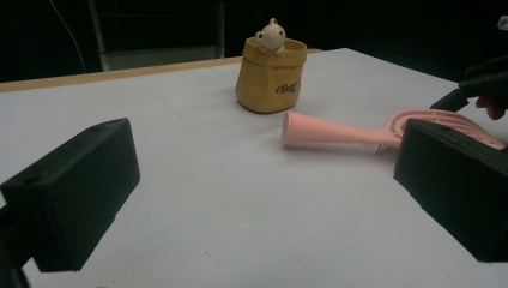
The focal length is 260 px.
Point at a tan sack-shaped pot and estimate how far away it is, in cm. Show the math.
Pixel: (268, 83)
Endpoints: (263, 112), (275, 50)
Size in the image = √((275 − 263)² + (112 − 50)²) = 63 px
Real size ≈ 7.1 cm
Depth = focal length × real size / size in the image = 260 × 7.1 / 63 = 29.3 cm
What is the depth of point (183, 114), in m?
0.302
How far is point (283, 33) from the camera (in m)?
0.270
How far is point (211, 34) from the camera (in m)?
1.713
